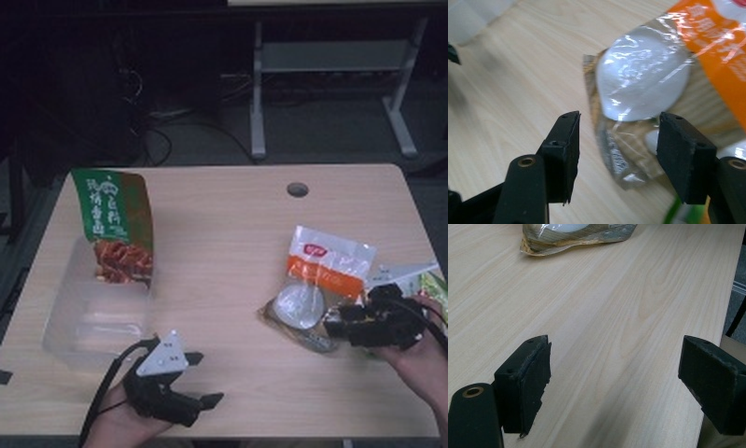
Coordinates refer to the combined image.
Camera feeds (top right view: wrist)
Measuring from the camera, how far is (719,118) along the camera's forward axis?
0.133 meters

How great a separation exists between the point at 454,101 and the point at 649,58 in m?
0.257

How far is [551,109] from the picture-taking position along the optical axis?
0.222m

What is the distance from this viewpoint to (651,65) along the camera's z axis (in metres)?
0.167

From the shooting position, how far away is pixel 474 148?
22.6 centimetres

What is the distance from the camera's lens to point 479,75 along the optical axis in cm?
28.0

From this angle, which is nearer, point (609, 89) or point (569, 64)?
point (609, 89)

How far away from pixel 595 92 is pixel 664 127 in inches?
4.66

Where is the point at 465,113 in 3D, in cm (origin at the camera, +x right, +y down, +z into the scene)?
(-16.5, 0.2, 25.5)

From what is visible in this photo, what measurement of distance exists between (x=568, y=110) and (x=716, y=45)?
145 millimetres

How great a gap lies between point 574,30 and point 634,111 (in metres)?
0.165

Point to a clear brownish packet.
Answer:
(639, 79)

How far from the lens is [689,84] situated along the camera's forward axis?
15.1cm

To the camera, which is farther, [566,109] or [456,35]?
[456,35]

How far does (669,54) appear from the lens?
0.544 feet

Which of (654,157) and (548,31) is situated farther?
(548,31)

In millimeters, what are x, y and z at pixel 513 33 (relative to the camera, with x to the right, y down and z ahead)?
(-123, -115, 300)

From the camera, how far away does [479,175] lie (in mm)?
210
